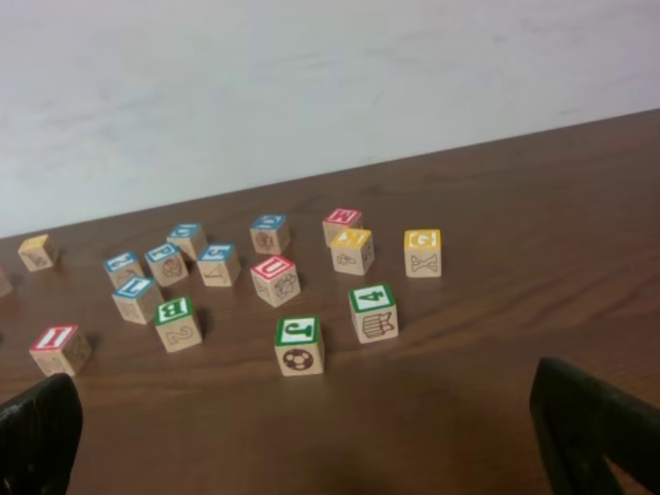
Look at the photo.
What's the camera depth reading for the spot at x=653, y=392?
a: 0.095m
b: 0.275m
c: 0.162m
b: 0.275m
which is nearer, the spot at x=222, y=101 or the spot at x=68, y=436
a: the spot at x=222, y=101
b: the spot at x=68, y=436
b: the spot at x=68, y=436
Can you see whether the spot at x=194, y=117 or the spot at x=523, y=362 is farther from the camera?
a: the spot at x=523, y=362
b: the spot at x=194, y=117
b: the spot at x=194, y=117
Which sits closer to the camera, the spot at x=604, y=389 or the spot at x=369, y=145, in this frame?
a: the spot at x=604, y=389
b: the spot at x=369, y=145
a: the spot at x=604, y=389
